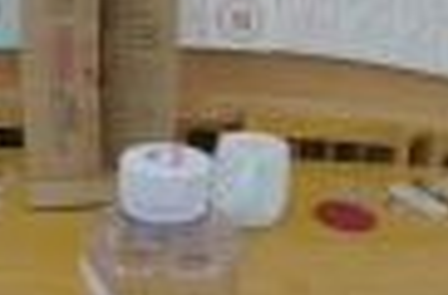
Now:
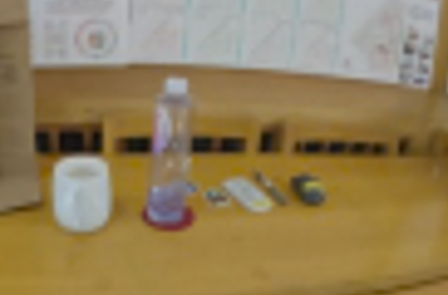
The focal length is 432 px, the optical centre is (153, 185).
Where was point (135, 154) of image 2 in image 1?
hidden
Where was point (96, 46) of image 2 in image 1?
[240, 27]
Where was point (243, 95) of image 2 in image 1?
[391, 99]
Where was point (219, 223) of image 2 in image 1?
[403, 225]
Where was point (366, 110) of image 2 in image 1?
out of view
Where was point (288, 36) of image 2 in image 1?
[433, 35]
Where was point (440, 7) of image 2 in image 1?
out of view
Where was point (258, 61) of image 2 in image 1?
[407, 60]
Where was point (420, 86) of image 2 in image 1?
out of view
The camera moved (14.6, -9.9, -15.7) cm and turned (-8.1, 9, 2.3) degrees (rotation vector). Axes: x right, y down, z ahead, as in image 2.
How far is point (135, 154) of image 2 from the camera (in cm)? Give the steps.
Same point in image 1: hidden, so can't triangulate
Depth: about 94.0 cm
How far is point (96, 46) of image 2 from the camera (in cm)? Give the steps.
Same point in image 1: (240, 27)
Lens distortion: too large to triangulate
Depth: about 84.6 cm
